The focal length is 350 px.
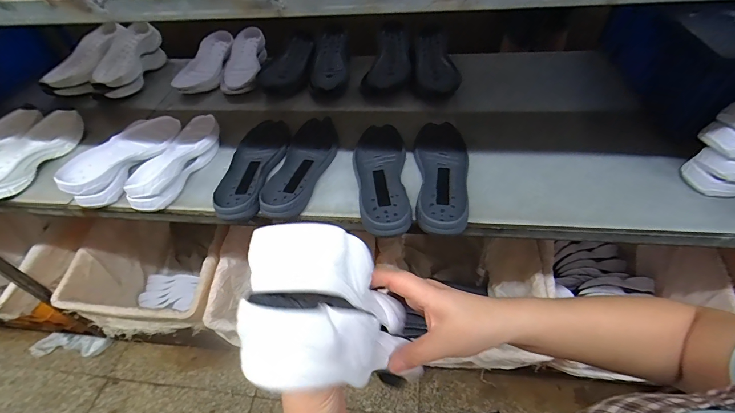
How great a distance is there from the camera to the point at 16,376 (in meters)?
1.415

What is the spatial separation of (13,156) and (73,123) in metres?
0.140

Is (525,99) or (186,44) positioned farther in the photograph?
(186,44)

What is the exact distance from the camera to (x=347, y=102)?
888 millimetres

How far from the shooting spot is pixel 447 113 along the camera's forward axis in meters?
0.851

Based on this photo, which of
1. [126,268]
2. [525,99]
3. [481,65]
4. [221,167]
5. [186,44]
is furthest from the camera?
[126,268]

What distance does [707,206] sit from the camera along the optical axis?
59.9 centimetres

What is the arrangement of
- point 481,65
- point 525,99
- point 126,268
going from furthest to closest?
point 126,268
point 481,65
point 525,99

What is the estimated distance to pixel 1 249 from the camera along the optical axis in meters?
1.409

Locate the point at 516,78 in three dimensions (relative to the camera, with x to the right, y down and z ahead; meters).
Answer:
(0.393, -0.338, 0.912)

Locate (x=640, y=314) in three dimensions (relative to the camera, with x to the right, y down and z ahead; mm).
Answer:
(258, 102, 327)

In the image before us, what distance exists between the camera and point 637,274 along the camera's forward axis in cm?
116.6

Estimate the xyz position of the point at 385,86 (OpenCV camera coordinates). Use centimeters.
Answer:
(4.6, -30.7, 88.3)

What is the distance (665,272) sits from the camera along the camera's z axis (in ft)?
3.691

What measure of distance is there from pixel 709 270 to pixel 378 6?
131.1cm

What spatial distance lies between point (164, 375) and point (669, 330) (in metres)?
1.561

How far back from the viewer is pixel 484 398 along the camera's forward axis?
126.0 cm

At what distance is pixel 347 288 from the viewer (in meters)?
0.244

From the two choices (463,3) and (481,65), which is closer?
(463,3)

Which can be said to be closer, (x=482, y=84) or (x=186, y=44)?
(x=482, y=84)

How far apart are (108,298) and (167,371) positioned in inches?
14.58

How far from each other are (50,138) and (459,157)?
94.1 cm

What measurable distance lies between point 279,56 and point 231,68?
0.154 m
